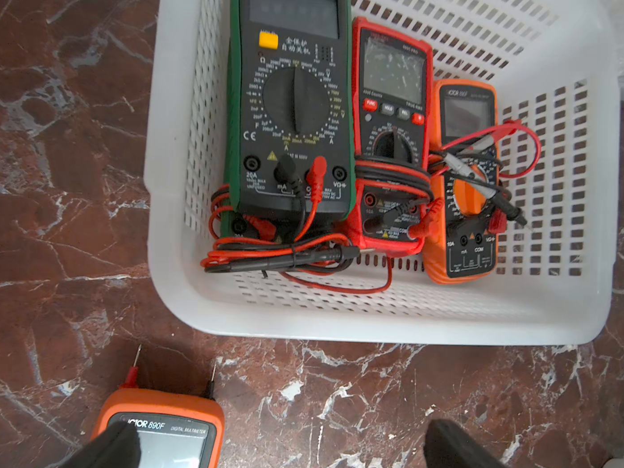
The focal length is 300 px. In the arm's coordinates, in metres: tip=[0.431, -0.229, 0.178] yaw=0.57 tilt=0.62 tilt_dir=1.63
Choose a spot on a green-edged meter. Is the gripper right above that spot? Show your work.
Green-edged meter: pixel (292, 116)
Going straight down, the gripper lands at: (217, 344)
Gap right in the picture: about 0.036 m
Gap up in the picture: about 0.145 m
Picture right, in the arm's axes = (cos(yaw), sin(yaw)) = (cos(0.57), sin(0.57)) = (0.842, 0.540)
Picture up, in the arm's axes = (-sin(yaw), cos(yaw)) = (-0.540, 0.842)
Move = gap right * picture right + gap up * picture up = 0.036 * (0.842, 0.540) + 0.145 * (-0.540, 0.842) = (-0.048, 0.142) m
New position = tip + move = (0.431, -0.229) + (-0.048, 0.142) = (0.383, -0.087) m
Distance to move = sqrt((-0.048)^2 + 0.142^2) = 0.150 m
Lined up (within 0.02 m)? 0.150 >= 0.02, so no
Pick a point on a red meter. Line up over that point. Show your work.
Red meter: pixel (393, 138)
Going straight down, the gripper lands at: (217, 344)
Gap right in the picture: about 0.127 m
Gap up in the picture: about 0.153 m
Picture right, in the arm's axes = (cos(yaw), sin(yaw)) = (cos(0.57), sin(0.57)) = (0.842, 0.540)
Picture up, in the arm's axes = (-sin(yaw), cos(yaw)) = (-0.540, 0.842)
Move = gap right * picture right + gap up * picture up = 0.127 * (0.842, 0.540) + 0.153 * (-0.540, 0.842) = (0.024, 0.197) m
New position = tip + move = (0.431, -0.229) + (0.024, 0.197) = (0.455, -0.032) m
Distance to move = sqrt(0.024^2 + 0.197^2) = 0.198 m
Lined up before the move (within 0.02 m)? 0.198 >= 0.02, so no
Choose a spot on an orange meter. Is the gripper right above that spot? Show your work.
Orange meter: pixel (462, 185)
Going straight down, the gripper lands at: (217, 344)
Gap right in the picture: about 0.214 m
Gap up in the picture: about 0.130 m
Picture right, in the arm's axes = (cos(yaw), sin(yaw)) = (cos(0.57), sin(0.57)) = (0.842, 0.540)
Picture up, in the arm's axes = (-sin(yaw), cos(yaw)) = (-0.540, 0.842)
Move = gap right * picture right + gap up * picture up = 0.214 * (0.842, 0.540) + 0.130 * (-0.540, 0.842) = (0.110, 0.225) m
New position = tip + move = (0.431, -0.229) + (0.110, 0.225) = (0.541, -0.004) m
Distance to move = sqrt(0.110^2 + 0.225^2) = 0.250 m
Lined up (within 0.02 m)? 0.250 >= 0.02, so no
